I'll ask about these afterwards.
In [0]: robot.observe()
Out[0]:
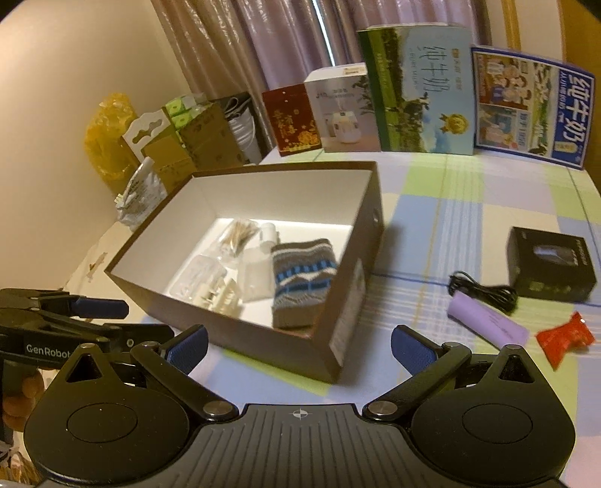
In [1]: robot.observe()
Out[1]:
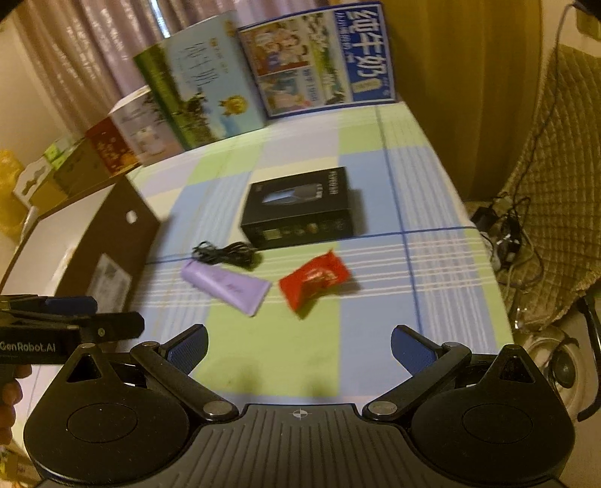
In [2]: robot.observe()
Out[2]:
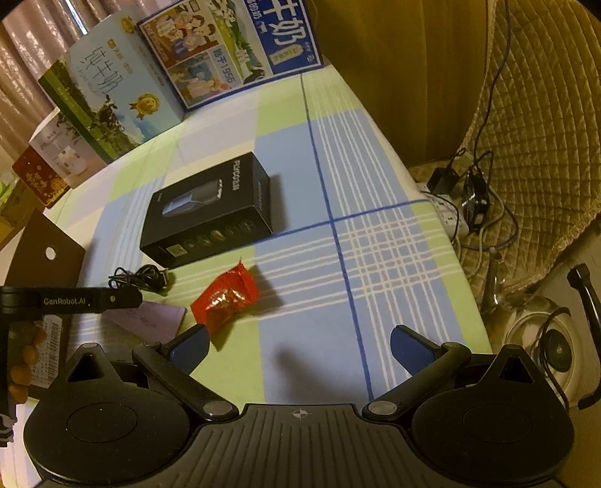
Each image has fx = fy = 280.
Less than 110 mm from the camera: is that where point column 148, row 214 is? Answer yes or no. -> no
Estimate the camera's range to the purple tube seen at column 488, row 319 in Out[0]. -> 251 mm
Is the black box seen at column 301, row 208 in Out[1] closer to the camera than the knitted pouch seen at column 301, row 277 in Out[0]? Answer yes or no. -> yes
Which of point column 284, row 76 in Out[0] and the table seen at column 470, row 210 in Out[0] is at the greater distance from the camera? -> point column 284, row 76 in Out[0]
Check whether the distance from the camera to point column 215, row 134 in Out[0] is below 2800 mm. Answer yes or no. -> yes
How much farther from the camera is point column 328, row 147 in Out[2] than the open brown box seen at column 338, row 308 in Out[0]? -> 61 mm
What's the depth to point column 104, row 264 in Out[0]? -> 1173 mm
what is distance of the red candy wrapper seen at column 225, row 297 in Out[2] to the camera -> 209 mm
